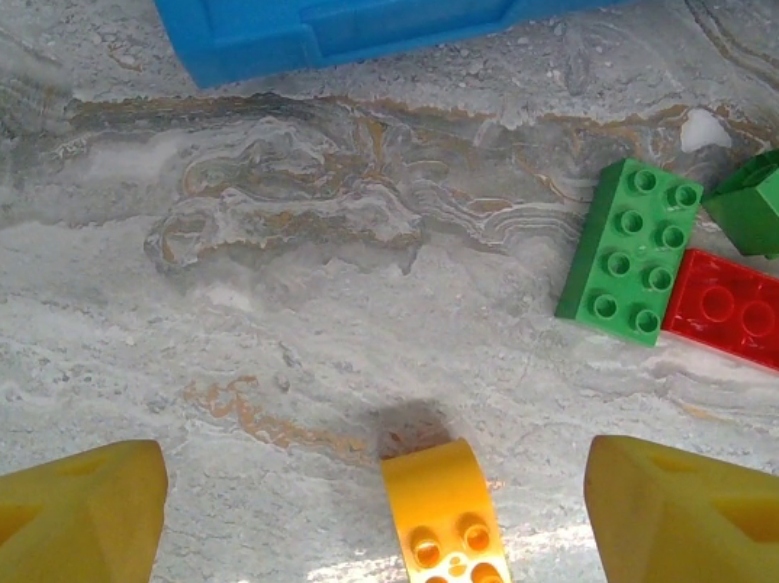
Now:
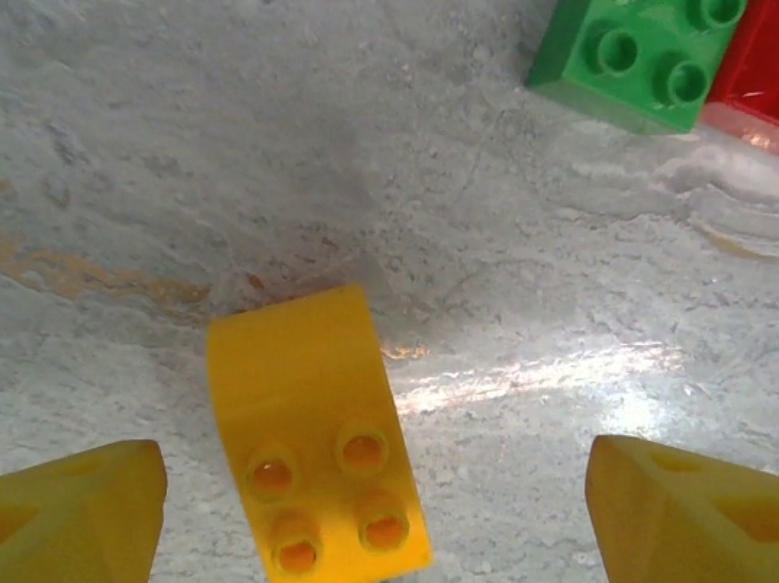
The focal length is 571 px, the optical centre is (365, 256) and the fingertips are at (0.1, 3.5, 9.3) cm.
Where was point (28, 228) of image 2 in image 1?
[263, 404]
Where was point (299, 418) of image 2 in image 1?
[441, 519]
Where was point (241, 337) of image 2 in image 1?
[404, 469]
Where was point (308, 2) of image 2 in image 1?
[427, 273]
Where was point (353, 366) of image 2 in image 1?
[470, 488]
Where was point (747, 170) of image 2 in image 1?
[701, 363]
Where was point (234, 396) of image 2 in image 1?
[404, 505]
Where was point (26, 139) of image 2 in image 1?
[267, 352]
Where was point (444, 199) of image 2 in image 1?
[509, 385]
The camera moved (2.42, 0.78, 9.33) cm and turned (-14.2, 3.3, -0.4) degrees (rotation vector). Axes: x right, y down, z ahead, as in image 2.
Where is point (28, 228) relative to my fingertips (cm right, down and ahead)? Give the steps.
In image 1: (263, 404)
Lens distortion: small
Corrected for the turn = (263, 404) rotated by (14.2, -3.3, 0.4) degrees = (232, 259)
Shift in x = 232 − 28 = 204 px
Pixels from centre = 232 − 365 = -133 px
Depth = (focal length × move right − pixels from centre × move ahead) / shift = (571 × 2.42 − (-133) × 9.33) / 204 = (1381.82 − (-1240.89)) / 204 = 2622.71 / 204 = 12.9 cm
Right of the camera = (x − centre x) × depth / focal length = (28 − 365) × 12.9 / 571 = -7.6 cm
Down from the camera = (y − centre y) × depth / focal length = (228 − 256) × 12.9 / 571 = -0.6 cm
From the fingertips = (right, down, depth) − fingertips = (-7.6, -0.6, 12.9) − (0.1, 3.5, 9.3) = (-7.7, -4.1, 3.6) cm
Between the fingers? no
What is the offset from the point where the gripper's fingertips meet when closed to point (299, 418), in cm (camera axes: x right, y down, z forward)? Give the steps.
In image 1: (441, 519)
Lens distortion: small
Corrected for the turn = (441, 519) rotated by (14.2, -3.3, 0.4) degrees = (402, 362)
Shift in x = 402 − 299 = 103 px
Pixels from centre = 402 − 365 = 37 px
Depth = (focal length × move right − pixels from centre × move ahead) / shift = (571 × 2.42 − 37 × 9.33) / 103 = (1381.82 − 345.21) / 103 = 1036.61 / 103 = 10.1 cm
Right of the camera = (x − centre x) × depth / focal length = (299 − 365) × 10.1 / 571 = -1.2 cm
Down from the camera = (y − centre y) × depth / focal length = (418 − 256) × 10.1 / 571 = 2.9 cm
From the fingertips = (right, down, depth) − fingertips = (-1.2, 2.9, 10.1) − (0.1, 3.5, 9.3) = (-1.3, -0.6, 0.8) cm
Between the fingers? maybe
